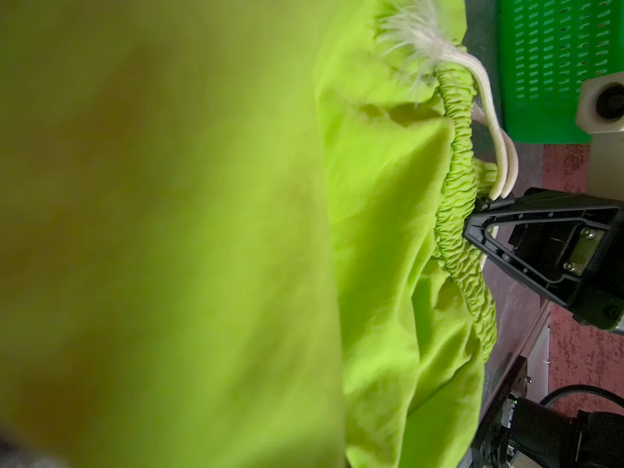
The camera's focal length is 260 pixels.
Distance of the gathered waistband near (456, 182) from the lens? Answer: Close to 6.3 inches.
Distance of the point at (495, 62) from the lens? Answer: Close to 12.3 inches.
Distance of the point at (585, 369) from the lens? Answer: Close to 23.3 inches.
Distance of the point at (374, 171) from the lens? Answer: Close to 5.1 inches.
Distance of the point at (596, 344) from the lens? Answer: Close to 22.4 inches.
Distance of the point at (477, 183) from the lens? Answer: Close to 7.0 inches.
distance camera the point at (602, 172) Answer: 7.3 inches from the camera.
